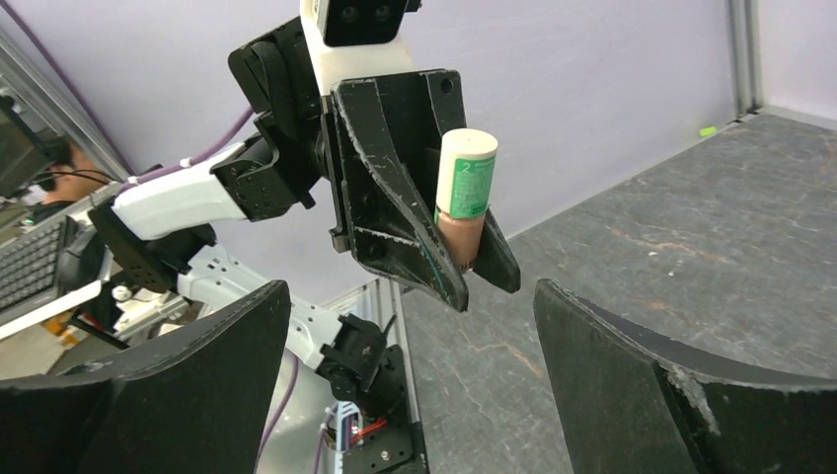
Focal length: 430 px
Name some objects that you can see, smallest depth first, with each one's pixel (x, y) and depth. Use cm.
- yellow-green sticker: [472, 179]; 17.5 cm
- black keyboard: [29, 281]; 65.7 cm

